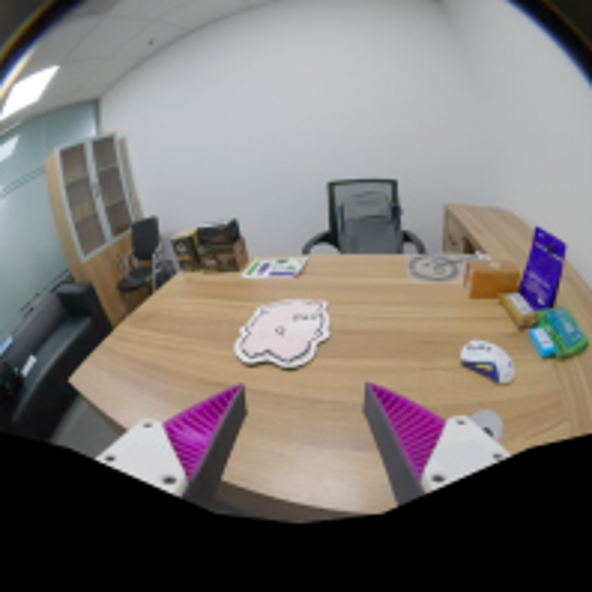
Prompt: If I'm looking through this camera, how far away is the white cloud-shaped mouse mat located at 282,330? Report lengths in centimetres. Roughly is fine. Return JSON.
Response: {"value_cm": 56}

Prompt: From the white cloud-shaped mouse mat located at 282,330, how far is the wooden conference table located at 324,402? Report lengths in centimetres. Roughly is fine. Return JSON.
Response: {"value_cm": 21}

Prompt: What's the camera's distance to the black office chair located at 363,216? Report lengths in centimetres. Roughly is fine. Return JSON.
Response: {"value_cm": 132}

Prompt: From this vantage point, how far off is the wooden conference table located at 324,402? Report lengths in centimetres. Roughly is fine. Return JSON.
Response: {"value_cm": 39}

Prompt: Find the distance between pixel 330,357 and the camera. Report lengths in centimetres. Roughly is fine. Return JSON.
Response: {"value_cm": 48}

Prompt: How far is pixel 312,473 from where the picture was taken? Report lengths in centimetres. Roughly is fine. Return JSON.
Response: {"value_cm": 29}

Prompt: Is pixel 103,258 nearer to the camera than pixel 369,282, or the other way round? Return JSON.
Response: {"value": "pixel 369,282"}

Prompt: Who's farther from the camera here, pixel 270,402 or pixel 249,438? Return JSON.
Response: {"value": "pixel 270,402"}

